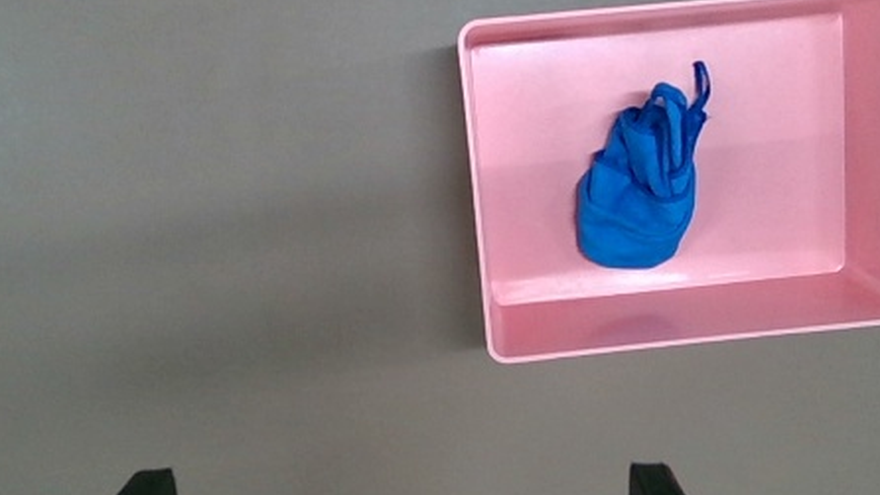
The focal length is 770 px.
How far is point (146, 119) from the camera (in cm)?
61.2
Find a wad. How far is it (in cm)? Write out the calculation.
Location: (638, 190)
Opposite edges: (626, 267), (649, 93)
Size in the image = sqrt((649 - 626)^2 + (267 - 93)^2) = 176 px
True size: about 14.2 cm
Depth = focal length * true size / size in the image = 770 * 14.2 / 176 = 62.1 cm
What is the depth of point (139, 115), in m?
0.611
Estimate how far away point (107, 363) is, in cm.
64.7
